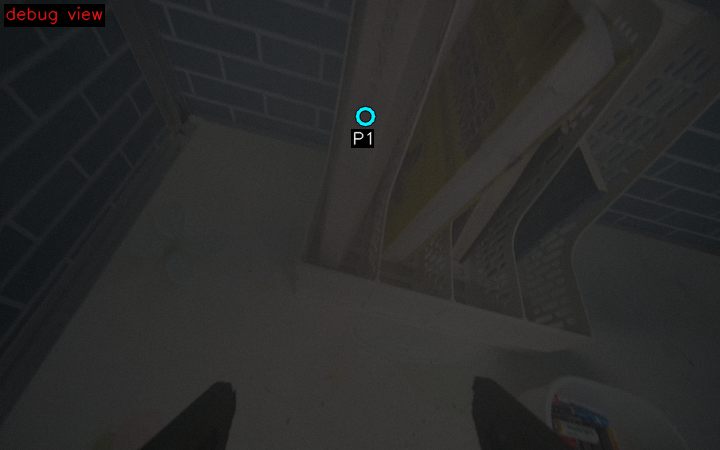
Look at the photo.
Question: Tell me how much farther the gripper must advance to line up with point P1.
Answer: 3.0 inches in the pointing direction.

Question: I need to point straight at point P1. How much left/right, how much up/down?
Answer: Jog 0.2 inches right and 3.2 inches up.

